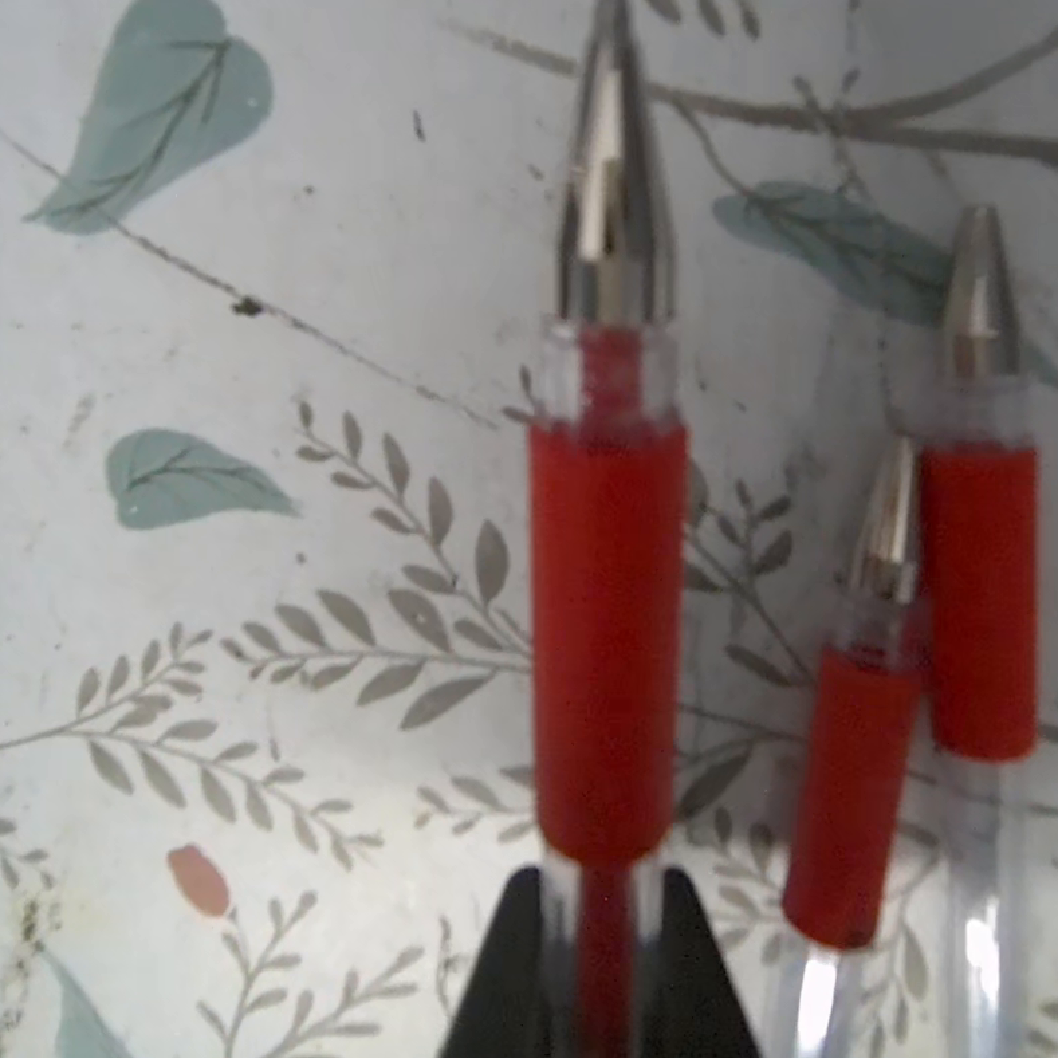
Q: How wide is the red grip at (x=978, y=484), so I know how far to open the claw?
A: 0.4 in
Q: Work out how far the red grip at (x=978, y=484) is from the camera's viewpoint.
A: 3.5 in
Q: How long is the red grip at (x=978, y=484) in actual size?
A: 1.2 in
